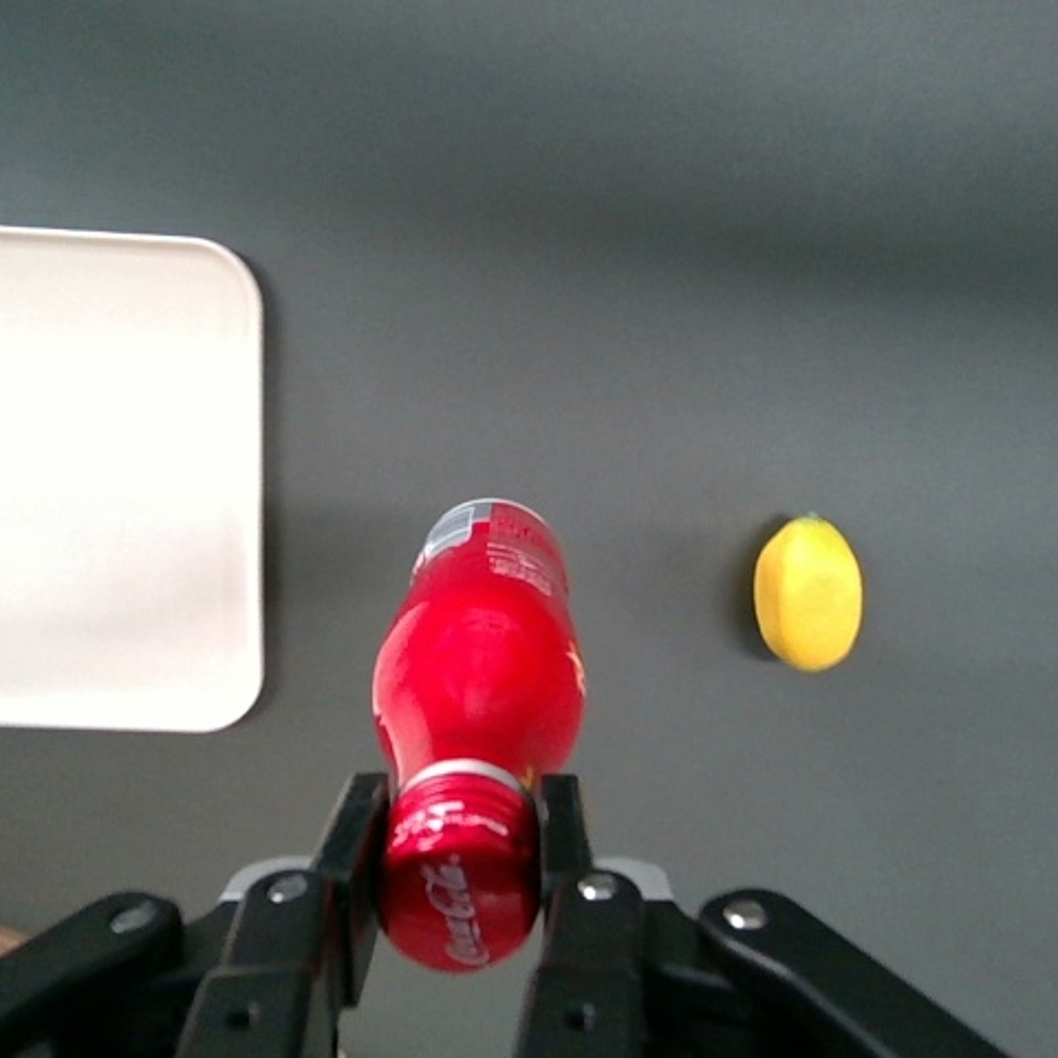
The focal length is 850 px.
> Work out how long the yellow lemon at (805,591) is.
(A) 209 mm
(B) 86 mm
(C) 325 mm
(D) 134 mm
(B) 86 mm
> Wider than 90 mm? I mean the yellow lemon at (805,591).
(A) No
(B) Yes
(A) No
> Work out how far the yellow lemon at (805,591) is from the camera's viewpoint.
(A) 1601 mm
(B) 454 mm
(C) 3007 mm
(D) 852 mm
(B) 454 mm
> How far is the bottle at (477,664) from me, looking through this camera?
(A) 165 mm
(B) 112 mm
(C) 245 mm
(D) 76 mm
(A) 165 mm
